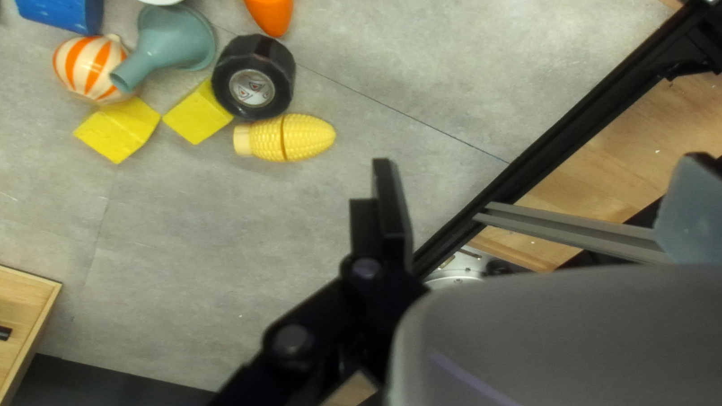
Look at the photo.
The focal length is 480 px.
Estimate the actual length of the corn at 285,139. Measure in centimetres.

About 8 centimetres, I think.

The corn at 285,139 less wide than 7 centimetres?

Yes.

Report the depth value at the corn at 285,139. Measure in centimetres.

Maybe 36 centimetres.

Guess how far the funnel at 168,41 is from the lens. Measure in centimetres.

Estimated at 32 centimetres.

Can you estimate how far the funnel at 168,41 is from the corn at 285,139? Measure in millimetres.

Approximately 104 millimetres.

